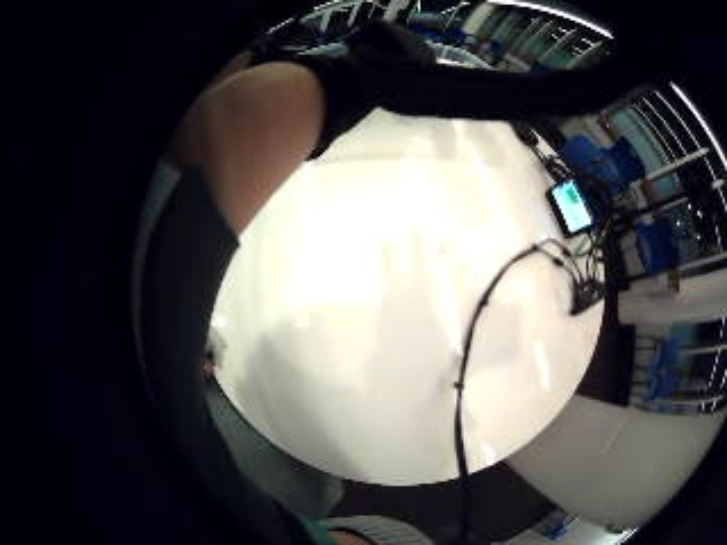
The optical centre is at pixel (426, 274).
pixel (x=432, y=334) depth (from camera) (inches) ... 9.2
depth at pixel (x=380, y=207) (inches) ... 10.0
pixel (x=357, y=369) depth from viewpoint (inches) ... 8.0
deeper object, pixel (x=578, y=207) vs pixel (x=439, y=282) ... pixel (x=578, y=207)
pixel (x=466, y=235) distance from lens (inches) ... 11.0
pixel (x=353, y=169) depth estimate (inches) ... 10.0
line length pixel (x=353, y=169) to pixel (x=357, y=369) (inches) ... 11.6
